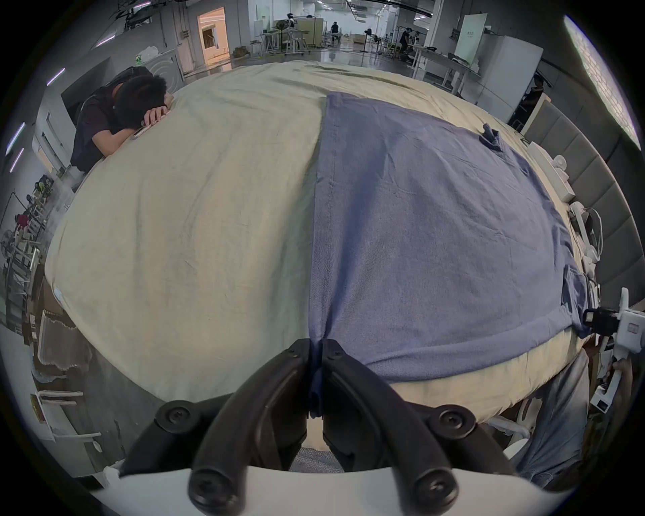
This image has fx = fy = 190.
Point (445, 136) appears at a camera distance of 28cm.
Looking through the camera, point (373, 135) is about 24cm away.
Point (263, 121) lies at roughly 26cm from the camera.
